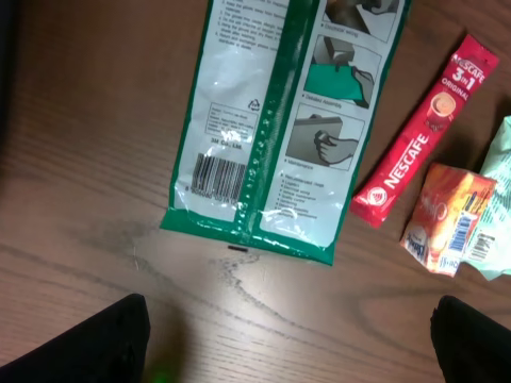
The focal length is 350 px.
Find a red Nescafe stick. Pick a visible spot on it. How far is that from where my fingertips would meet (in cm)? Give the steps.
Where the fingertips would meet: at (284, 314), depth ~ 9.5 cm
Red Nescafe stick: at (473, 63), depth ~ 25.2 cm
Ahead = object depth - fingertip depth = 25.2 - 9.5 = 15.7 cm
Right of the fingertips ~ 13.7 cm
Down from the fingertips ~ -12.8 cm
Total distance = sqrt(ahead**2 + right**2 + down**2) = sqrt(15.7**2 + 13.7**2 + (-12.8)**2) = 24.5 cm
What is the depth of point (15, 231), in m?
0.271
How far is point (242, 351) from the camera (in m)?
0.308
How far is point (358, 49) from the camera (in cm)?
23.7
